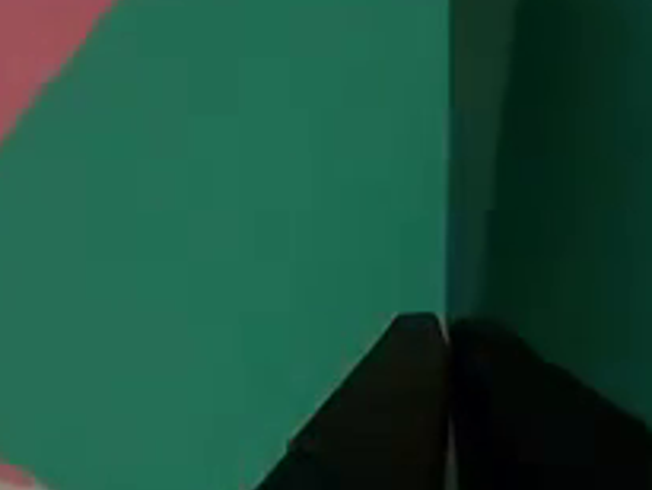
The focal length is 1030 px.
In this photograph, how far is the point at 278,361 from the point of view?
30.3 centimetres

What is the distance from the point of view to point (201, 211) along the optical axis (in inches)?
12.88

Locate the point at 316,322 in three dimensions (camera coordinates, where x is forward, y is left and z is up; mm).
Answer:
(300, 3, -22)

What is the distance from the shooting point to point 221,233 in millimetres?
322

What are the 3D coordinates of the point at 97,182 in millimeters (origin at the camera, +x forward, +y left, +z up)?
(349, 77, 21)

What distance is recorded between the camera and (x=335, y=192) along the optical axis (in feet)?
1.01

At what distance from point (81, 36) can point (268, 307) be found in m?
0.13

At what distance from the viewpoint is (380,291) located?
0.29m

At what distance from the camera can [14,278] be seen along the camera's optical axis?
35.5cm

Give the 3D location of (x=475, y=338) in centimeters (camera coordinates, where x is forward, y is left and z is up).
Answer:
(9.7, -1.4, -0.9)

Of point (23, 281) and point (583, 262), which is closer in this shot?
point (583, 262)

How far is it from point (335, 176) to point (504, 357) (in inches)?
8.64

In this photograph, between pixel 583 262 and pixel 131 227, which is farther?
pixel 131 227

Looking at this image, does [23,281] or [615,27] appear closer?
[615,27]

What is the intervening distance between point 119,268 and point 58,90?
7.5cm

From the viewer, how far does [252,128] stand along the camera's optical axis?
0.33 metres

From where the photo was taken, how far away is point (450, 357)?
0.09 metres

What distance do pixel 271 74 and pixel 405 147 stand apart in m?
0.06

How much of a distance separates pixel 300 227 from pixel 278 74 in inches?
2.08

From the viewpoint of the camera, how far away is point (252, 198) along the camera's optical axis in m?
0.32

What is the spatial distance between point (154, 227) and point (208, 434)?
7.0 centimetres
